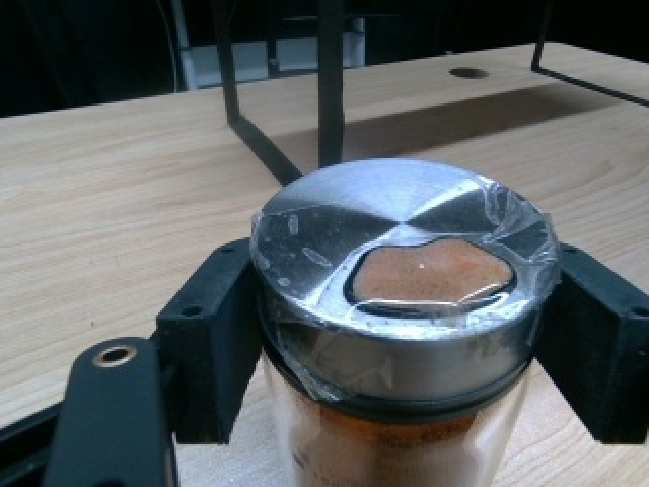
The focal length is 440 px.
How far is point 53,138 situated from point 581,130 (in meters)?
0.328

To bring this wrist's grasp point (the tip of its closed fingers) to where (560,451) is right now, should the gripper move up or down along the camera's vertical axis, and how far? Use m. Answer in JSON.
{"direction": "down", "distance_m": 0.042}

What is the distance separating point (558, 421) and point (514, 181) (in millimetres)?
137

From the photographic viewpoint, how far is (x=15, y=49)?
5.232 feet

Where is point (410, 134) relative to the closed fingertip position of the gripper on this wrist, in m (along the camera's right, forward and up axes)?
(0.037, 0.153, 0.074)

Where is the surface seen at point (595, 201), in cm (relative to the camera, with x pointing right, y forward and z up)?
(12.7, 19.9, 2.0)

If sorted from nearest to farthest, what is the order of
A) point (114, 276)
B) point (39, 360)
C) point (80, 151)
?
point (39, 360) < point (114, 276) < point (80, 151)

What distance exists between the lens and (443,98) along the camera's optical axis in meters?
0.323

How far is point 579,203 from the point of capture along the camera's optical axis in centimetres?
19.8

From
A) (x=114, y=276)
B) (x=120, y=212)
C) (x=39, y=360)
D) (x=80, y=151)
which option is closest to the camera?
(x=39, y=360)

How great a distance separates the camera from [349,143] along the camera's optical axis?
25.4 centimetres

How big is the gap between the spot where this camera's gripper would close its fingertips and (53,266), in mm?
130

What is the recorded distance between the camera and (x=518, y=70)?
0.398 meters

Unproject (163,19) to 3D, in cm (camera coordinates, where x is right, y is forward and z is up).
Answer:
(-55.6, 155.3, 77.8)

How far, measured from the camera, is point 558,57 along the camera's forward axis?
17.40 inches

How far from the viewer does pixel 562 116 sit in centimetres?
29.5

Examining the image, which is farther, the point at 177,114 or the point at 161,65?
the point at 161,65

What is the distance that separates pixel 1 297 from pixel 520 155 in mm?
246

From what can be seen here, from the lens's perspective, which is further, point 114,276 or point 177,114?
point 177,114

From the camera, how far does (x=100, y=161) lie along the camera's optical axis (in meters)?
0.249

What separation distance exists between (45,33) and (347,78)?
169.6cm

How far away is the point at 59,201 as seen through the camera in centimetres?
21.1

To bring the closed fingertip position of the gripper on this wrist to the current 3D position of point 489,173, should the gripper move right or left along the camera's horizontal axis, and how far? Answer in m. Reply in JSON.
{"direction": "right", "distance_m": 0.070}

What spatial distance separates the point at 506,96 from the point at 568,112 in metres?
0.049

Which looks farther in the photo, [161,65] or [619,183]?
[161,65]

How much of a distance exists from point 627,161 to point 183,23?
4.850 ft

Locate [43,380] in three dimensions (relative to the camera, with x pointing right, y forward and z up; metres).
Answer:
(-0.078, 0.126, -0.038)
